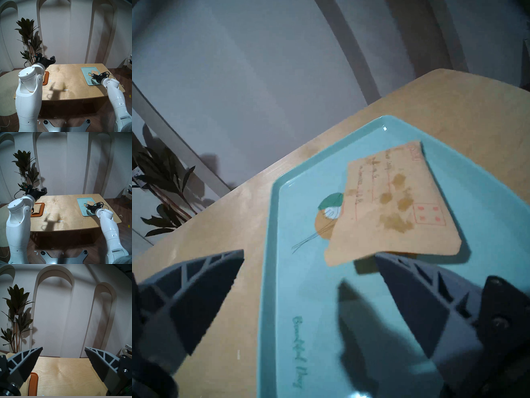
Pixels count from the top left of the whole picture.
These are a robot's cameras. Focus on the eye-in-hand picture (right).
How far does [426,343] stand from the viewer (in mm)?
67

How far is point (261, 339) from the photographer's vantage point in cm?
15.2

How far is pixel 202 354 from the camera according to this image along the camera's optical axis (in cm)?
17.8

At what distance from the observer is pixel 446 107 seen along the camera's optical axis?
283 mm

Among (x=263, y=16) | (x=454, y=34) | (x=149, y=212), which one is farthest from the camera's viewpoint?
(x=149, y=212)

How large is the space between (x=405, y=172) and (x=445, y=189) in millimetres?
42

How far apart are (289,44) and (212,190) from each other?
116.2cm

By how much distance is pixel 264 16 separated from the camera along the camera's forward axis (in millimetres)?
889

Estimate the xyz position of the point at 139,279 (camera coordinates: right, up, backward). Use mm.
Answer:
(-541, -234, -424)

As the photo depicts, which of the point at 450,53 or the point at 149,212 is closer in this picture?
the point at 450,53

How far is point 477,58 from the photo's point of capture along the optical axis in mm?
1213

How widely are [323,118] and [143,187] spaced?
132.1cm

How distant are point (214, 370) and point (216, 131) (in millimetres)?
1565

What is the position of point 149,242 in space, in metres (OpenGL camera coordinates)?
(-2.045, -0.503, -1.799)

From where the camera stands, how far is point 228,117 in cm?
130.7

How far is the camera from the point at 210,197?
1.448 metres

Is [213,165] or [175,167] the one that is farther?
[213,165]

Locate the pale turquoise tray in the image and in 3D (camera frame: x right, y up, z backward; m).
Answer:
(299, 278), at (-0.031, -0.082, -0.196)
